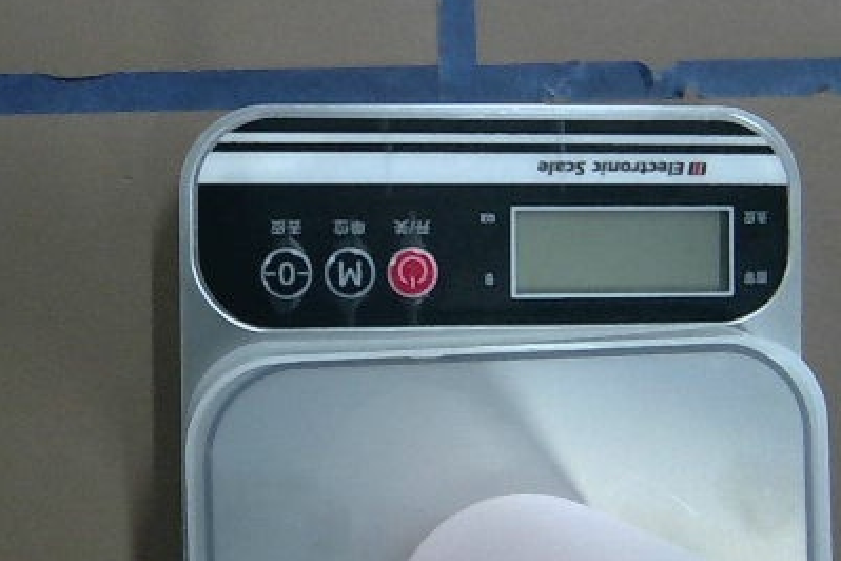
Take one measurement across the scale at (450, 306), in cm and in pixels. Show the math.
True span ≈ 14.4 cm
Edge pixels: (185, 430), (825, 416)
Apparent span = √((825 - 185)² + (430 - 416)²) = 640 px
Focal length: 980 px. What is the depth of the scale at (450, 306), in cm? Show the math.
Depth = focal length × true span / apparent span = 980 × 14.4 / 640 = 22.1 cm
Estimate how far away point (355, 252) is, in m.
0.226
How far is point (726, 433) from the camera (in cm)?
22.0
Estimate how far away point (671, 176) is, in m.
0.233
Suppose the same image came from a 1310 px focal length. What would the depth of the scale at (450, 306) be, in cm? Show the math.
Depth = focal length × true span / apparent span = 1310 × 14.4 / 640 = 29.5 cm
